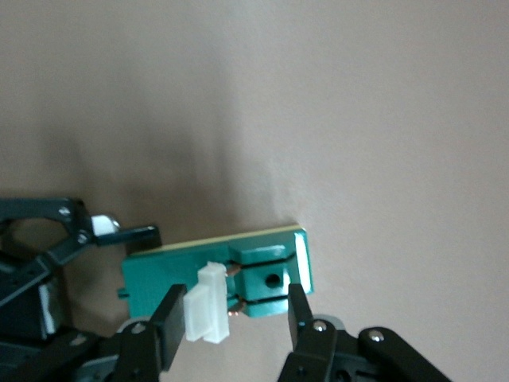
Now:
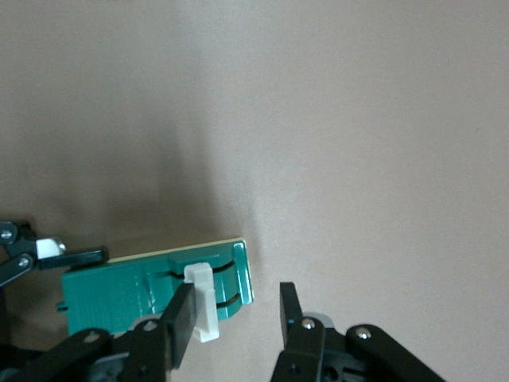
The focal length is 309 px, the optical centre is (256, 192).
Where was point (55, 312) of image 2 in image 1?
[116, 297]
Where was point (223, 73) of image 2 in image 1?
[279, 52]
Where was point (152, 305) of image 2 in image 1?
hidden
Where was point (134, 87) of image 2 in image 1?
[186, 69]
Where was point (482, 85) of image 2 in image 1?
out of view
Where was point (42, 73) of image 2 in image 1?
[95, 56]
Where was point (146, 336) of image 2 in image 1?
on the gripper
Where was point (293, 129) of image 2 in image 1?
[353, 111]
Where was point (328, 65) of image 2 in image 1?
[391, 41]
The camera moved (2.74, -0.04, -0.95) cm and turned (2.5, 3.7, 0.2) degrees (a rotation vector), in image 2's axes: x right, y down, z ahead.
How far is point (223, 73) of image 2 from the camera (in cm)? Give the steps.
Same point in image 1: (279, 52)
Lens distortion: small
With the camera's turn undone = (279, 52) rotated by (-2.5, -3.7, -0.2) degrees = (258, 68)
Shift in x = 258 - 223 = 35 px
Pixels from centre = 258 - 256 = 2 px
Depth = (focal length · move right - pixels from centre · move ahead) / shift = (309 · 2.74 - 2 · (-0.95)) / 35 = (846.66 - (-1.9)) / 35 = 848.56 / 35 = 24.2 cm
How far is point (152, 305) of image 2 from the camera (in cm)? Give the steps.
Same point in image 1: hidden, so can't triangulate
Depth ≈ 19.7 cm
